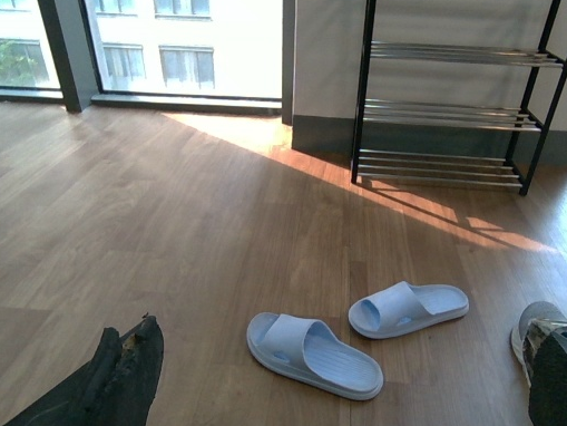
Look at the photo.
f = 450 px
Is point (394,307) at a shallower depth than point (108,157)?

yes

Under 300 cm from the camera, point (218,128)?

yes

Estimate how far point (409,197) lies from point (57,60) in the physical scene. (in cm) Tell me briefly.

Somewhere around 142 cm.

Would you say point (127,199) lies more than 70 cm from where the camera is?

yes

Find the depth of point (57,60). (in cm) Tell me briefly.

Looks like 174 cm.

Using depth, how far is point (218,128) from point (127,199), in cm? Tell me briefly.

Roughly 58 cm.

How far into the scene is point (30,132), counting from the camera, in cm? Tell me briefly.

It's 165 cm away.

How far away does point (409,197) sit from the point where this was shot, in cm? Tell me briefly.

It's 121 cm away.

